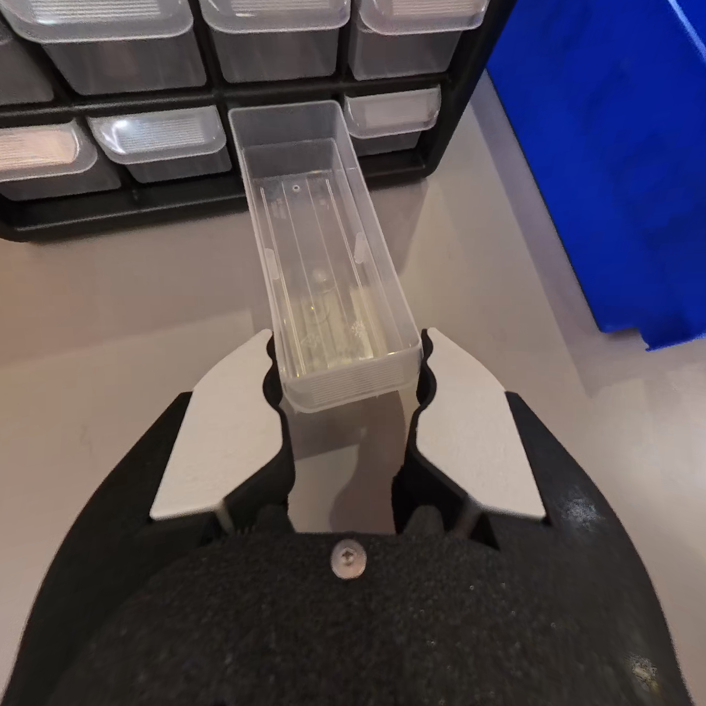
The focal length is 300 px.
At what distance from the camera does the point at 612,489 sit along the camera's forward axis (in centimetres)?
18.2

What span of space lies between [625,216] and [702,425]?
15.3 centimetres

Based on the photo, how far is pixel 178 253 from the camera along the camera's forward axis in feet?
0.602

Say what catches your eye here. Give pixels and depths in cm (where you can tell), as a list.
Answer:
- clear plastic drawer (324, 267)
- black cabinet (214, 97): 13.6 cm

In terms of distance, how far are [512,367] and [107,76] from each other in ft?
0.817

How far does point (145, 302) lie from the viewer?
17.4cm

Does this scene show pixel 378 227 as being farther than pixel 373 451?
No

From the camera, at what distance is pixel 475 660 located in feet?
0.129

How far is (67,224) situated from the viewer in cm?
16.1

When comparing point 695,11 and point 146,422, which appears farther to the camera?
point 695,11

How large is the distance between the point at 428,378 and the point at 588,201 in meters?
0.196

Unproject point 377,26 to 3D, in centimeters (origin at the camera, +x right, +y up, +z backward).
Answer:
(1.0, 13.1, -11.9)

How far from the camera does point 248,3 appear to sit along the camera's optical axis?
4.15 inches

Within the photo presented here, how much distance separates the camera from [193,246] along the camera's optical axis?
186 mm

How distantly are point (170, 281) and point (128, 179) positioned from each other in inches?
2.18

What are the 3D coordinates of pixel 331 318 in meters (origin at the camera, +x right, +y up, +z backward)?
(-0.012, 0.019, -0.164)

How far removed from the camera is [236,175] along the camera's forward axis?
0.592ft

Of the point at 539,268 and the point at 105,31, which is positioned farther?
the point at 539,268
